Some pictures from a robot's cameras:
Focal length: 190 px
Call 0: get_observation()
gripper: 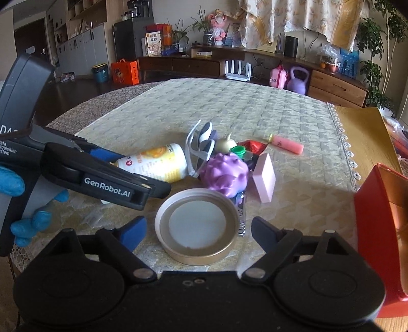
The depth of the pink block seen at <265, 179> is 20.0cm.
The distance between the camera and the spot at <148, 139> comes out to 31.3cm.
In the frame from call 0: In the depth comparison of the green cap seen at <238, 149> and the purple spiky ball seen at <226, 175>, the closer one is the purple spiky ball.
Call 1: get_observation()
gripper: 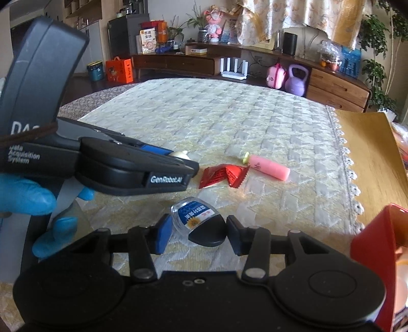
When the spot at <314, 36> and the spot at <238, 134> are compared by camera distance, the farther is the spot at <314, 36>.
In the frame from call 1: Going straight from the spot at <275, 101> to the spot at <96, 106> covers 43.8cm.
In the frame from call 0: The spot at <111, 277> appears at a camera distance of 5.0cm.
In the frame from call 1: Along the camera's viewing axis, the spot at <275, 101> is 40.1cm out.
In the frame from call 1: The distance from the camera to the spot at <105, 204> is 19.3cm.
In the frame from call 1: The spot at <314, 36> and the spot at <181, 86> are 158.8cm apart.
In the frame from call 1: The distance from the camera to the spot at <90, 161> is 8.1cm.
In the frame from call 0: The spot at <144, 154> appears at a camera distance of 20.6cm.
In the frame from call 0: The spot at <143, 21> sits 176.3cm from the camera.
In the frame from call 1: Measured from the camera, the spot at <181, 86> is 45.5cm away.
